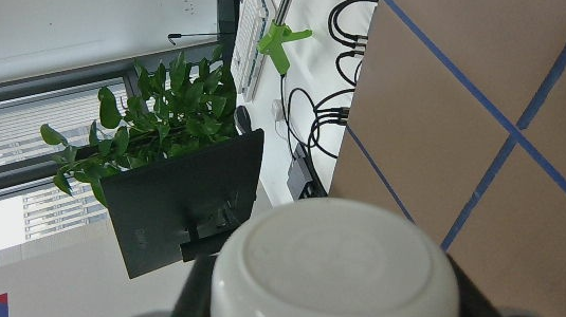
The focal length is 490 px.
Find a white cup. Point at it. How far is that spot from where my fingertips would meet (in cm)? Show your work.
Where the fingertips would meet: pixel (321, 276), depth ≈ 16.0 cm
White cup: pixel (320, 274), depth ≈ 11.3 cm
Forward = object depth - fingertip depth = 11.3 - 16.0 = -4.7 cm
Right of the fingertips ≈ -0.4 cm
Down from the fingertips ≈ -1.7 cm
Distance = √(forward² + right² + down²) = √((-4.7)² + (-0.4)² + (-1.7)²) = 5.0 cm
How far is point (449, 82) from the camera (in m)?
0.522
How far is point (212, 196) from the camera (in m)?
1.046
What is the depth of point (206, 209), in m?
1.077
